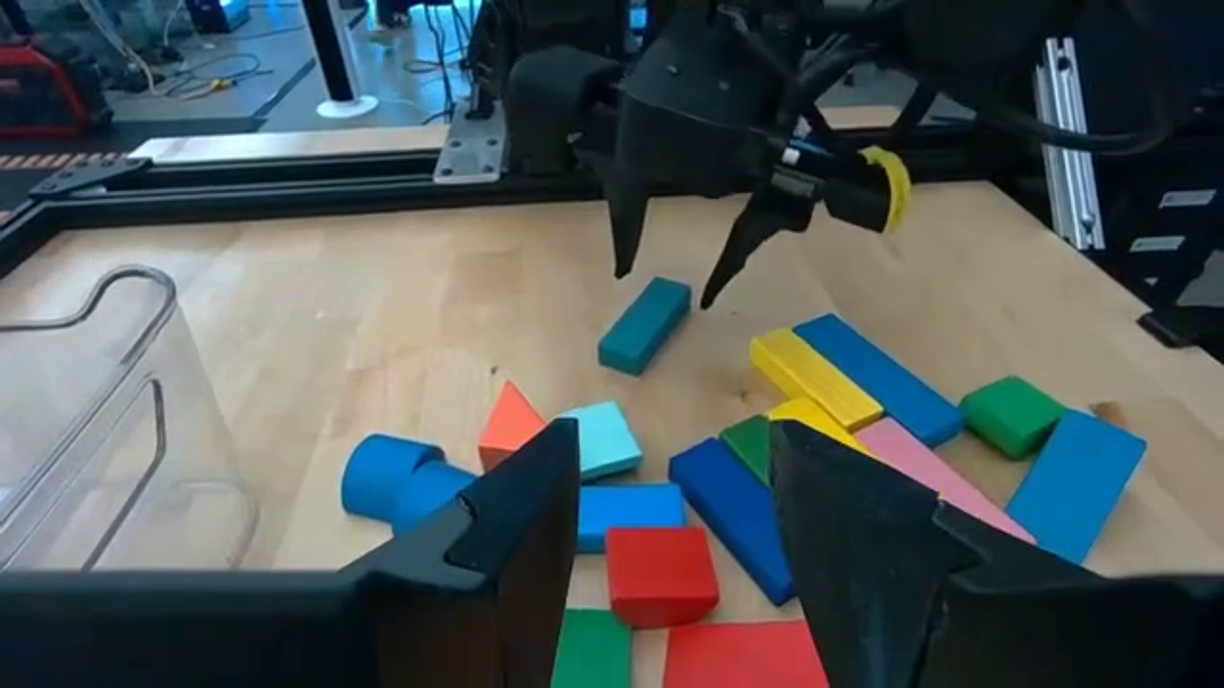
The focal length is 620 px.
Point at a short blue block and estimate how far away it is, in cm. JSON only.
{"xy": [635, 337], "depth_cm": 32.6}
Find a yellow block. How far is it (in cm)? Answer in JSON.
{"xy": [796, 369], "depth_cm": 30.2}
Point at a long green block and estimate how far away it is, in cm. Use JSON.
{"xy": [605, 652], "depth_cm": 20.2}
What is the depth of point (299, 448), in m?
0.29
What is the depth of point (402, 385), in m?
0.32
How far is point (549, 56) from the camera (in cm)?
28.7
